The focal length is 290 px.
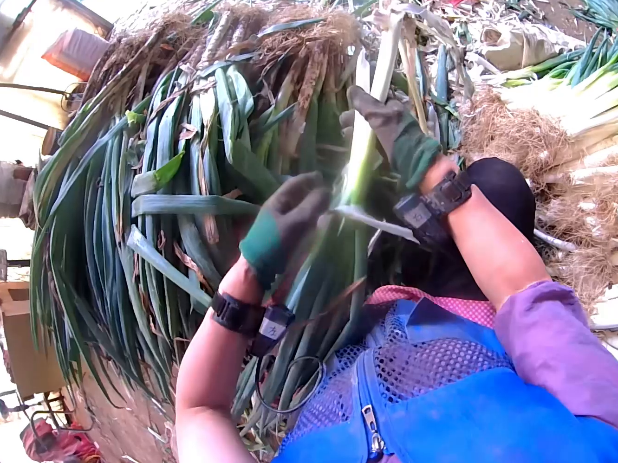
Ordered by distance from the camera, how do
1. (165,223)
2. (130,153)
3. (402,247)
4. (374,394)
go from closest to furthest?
(374,394)
(165,223)
(130,153)
(402,247)

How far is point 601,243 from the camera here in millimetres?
285

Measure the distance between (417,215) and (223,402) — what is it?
34.1 centimetres

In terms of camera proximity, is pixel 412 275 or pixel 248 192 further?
pixel 412 275

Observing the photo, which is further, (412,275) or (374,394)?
(412,275)

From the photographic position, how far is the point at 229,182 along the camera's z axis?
45.2 centimetres

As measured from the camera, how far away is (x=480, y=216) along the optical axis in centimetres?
28.1

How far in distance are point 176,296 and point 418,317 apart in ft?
1.254

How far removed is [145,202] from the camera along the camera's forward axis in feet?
1.384

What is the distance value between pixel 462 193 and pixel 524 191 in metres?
0.162

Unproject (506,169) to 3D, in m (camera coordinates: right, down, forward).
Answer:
(0.294, -0.102, 0.351)

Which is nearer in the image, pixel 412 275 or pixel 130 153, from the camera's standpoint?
pixel 130 153

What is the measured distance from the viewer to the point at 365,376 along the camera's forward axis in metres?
0.230

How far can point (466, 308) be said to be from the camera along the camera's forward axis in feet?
1.268

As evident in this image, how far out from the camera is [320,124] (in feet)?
2.103

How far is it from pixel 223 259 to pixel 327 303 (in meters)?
0.178

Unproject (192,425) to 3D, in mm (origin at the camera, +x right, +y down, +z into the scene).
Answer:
(-143, 214, 251)

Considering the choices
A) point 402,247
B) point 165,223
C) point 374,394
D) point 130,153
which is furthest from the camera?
point 402,247

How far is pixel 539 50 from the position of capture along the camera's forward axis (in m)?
0.601

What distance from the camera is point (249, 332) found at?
320 millimetres

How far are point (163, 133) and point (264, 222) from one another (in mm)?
296

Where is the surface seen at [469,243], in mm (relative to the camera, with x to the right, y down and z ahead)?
(191, 12, 305)

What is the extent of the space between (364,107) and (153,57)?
0.623m
